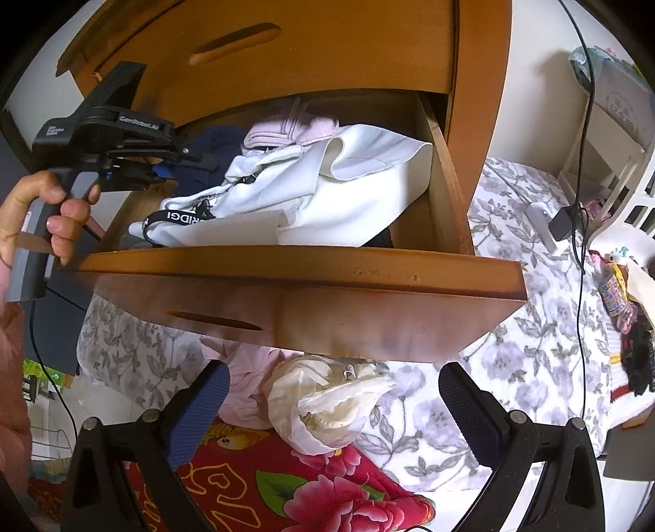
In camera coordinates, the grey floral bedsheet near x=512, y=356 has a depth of 29.5 cm.
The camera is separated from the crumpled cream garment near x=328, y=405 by 25.1 cm.
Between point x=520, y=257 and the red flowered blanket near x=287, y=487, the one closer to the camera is the red flowered blanket near x=287, y=487.
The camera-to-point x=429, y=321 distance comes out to 11.2 cm.
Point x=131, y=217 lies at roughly 23.1 cm from the camera.
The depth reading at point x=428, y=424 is 28.0 cm.
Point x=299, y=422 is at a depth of 19.8 cm.
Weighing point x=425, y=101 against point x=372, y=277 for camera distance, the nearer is point x=372, y=277.
